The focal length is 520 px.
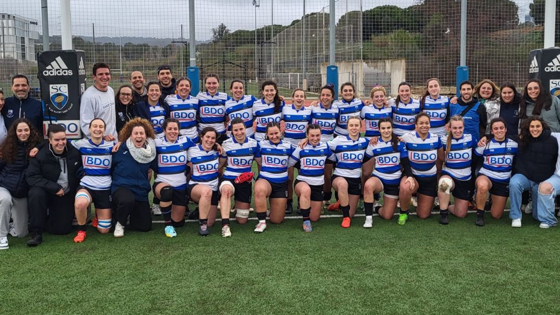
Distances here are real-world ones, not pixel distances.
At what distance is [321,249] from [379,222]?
1.18 metres

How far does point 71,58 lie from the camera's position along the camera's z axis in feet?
18.0

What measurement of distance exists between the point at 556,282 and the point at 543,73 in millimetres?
3655

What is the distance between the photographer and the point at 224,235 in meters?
5.07

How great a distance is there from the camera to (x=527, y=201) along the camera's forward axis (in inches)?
233

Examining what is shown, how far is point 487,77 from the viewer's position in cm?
1088

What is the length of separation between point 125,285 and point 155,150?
5.74 feet

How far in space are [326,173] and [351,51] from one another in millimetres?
4834

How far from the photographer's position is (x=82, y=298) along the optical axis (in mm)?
3605

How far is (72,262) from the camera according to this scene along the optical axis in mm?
4357

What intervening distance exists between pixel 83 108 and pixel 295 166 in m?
2.31

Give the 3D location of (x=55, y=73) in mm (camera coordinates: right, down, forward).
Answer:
(-2328, -867, 5443)

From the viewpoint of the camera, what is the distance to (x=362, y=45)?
10610 mm

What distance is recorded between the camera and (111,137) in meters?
5.28

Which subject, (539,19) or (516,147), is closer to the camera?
(516,147)

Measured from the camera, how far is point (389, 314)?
3283 mm

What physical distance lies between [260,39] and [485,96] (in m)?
4.69

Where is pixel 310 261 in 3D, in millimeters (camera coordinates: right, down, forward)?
(249, 852, 4284)

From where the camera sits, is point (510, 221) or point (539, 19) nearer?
point (510, 221)

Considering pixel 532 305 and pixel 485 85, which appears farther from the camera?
pixel 485 85

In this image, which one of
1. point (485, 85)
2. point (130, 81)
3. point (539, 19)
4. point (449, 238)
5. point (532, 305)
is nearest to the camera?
point (532, 305)

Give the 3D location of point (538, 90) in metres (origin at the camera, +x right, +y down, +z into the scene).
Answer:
(2.86, -0.74, 5.78)

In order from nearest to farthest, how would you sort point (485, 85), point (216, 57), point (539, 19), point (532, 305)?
point (532, 305), point (485, 85), point (216, 57), point (539, 19)
